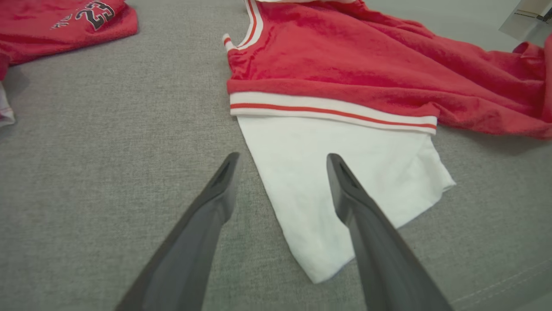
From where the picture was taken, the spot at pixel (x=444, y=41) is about 23.5cm away.
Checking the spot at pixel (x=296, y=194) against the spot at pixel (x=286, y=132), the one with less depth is the spot at pixel (x=296, y=194).
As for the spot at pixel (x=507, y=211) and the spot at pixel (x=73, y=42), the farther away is the spot at pixel (x=73, y=42).
